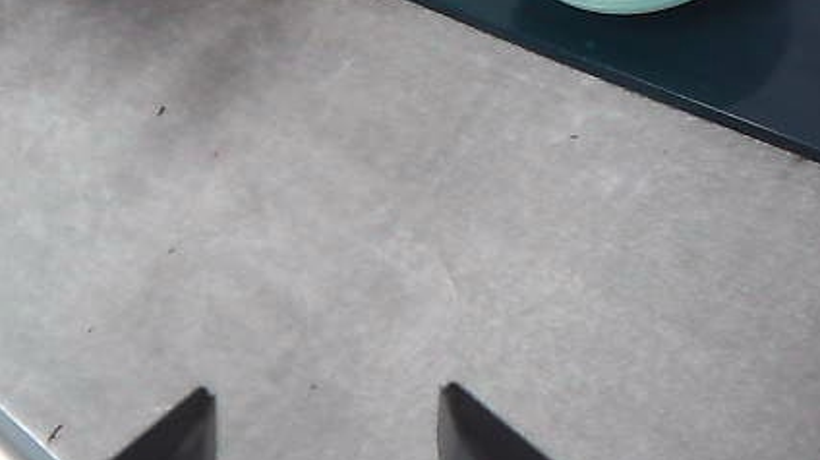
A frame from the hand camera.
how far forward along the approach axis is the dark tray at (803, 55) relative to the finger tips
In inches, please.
~8.8 inches
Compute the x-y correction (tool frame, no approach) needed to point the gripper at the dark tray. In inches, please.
7.1 inches to the right, then 0.2 inches up
